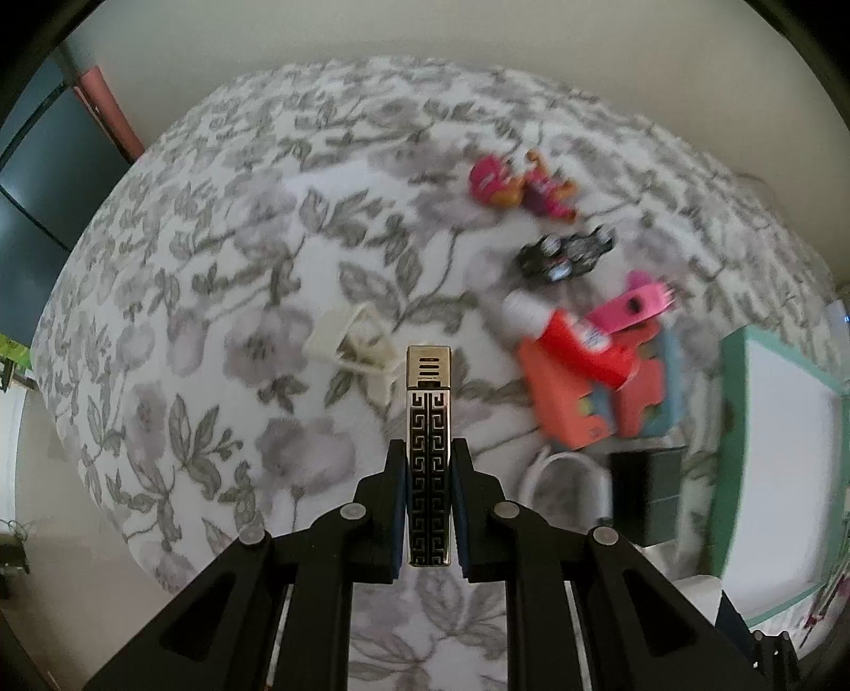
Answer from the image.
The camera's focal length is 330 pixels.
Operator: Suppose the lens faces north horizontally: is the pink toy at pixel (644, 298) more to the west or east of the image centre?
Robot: east
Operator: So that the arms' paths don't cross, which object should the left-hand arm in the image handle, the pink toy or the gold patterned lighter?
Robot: the gold patterned lighter
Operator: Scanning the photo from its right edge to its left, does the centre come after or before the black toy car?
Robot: after
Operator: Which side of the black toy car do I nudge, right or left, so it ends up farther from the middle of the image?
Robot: left
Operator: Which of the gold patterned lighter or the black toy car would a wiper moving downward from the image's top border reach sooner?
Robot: the black toy car
